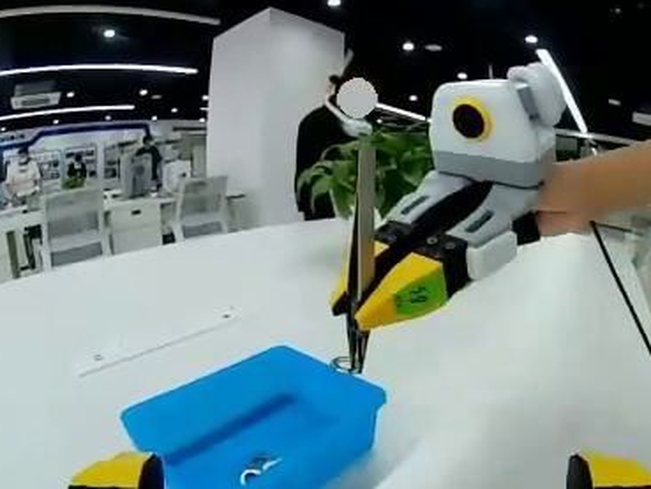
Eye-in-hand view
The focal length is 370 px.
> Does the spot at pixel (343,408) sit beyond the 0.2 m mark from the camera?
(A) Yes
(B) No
A
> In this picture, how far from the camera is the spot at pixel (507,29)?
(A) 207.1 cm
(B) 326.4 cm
B
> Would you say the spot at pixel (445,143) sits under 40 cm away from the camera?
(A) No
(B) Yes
B
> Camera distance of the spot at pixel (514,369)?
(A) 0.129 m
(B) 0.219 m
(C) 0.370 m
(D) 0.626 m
C
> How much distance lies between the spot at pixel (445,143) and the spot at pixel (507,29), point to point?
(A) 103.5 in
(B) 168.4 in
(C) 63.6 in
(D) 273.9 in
B
